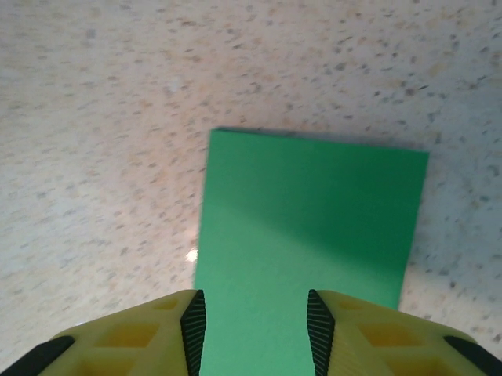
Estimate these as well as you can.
Tell me which way, left or right, the TCP should go for the green sheet at (303, 215).
(A) left
(B) right

B

Moving forward 2.5 cm along where it's aimed, does the hand stay short of the green sheet at (303, 215)?
(A) Yes
(B) No

A

